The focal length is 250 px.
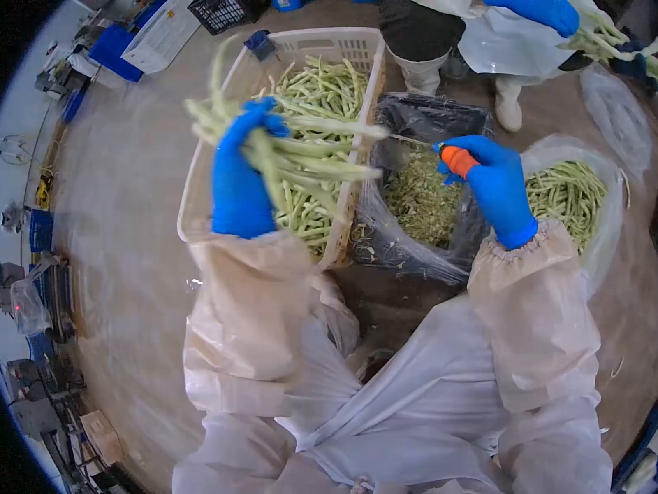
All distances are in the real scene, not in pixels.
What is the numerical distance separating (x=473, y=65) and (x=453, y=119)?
15.9 cm

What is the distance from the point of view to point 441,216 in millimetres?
587

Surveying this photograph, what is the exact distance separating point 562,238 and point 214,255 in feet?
1.05

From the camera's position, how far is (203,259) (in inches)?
7.66

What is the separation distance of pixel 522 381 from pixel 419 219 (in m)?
0.46

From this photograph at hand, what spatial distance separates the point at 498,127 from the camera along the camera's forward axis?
0.66 metres

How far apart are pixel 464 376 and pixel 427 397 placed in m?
0.07

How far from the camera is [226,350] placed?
22.9cm

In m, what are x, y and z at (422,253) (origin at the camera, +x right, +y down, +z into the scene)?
(0.187, 0.013, 0.485)

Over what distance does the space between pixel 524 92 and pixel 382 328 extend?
104.3 cm

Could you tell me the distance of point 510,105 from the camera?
21.62 inches

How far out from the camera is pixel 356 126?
23.2 cm

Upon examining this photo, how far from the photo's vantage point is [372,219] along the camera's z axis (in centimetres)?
50.4

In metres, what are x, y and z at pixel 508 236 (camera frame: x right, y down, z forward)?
(0.179, -0.011, 0.206)

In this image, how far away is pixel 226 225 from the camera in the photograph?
221 mm

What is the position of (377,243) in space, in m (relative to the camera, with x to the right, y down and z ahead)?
(0.096, -0.007, 0.498)

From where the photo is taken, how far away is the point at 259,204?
0.23m
